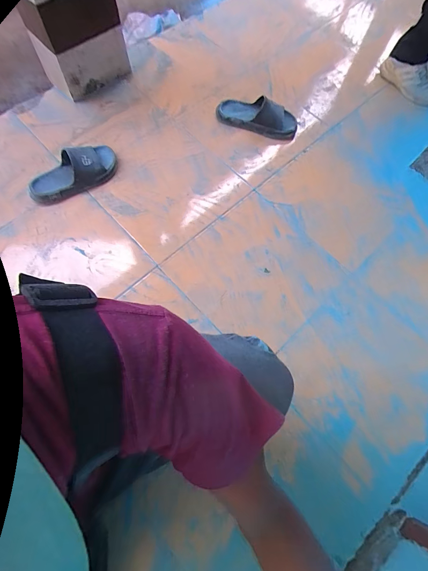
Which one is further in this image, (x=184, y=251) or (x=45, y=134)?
(x=45, y=134)

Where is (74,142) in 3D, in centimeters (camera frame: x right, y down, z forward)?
(-49.9, -51.0, 109.6)

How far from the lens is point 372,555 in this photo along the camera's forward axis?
0.629m

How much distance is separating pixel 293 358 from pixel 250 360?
0.469m

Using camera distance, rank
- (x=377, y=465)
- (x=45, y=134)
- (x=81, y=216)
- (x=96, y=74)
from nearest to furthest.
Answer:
(x=377, y=465), (x=81, y=216), (x=45, y=134), (x=96, y=74)

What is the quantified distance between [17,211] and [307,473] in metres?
1.093

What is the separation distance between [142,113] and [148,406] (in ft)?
3.952

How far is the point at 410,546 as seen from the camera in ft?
1.904

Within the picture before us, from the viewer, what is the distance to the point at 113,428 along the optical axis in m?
0.217

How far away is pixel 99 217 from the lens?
960 mm

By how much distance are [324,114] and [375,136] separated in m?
0.209

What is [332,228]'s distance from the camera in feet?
3.213

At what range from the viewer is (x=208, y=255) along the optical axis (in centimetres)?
91.7

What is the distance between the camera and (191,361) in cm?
24.2

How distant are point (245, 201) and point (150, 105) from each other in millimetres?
600

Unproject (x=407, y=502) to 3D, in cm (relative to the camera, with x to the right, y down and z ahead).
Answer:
(43.9, 49.1, 69.5)

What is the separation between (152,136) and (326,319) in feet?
2.836

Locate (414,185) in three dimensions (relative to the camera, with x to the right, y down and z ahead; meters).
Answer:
(0.709, -0.352, 1.087)

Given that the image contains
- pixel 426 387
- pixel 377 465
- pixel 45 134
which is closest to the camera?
pixel 377 465

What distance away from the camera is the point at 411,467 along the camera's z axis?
724 millimetres

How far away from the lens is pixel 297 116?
1.150 m

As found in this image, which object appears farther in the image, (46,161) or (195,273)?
(46,161)

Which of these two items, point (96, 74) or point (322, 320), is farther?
point (96, 74)
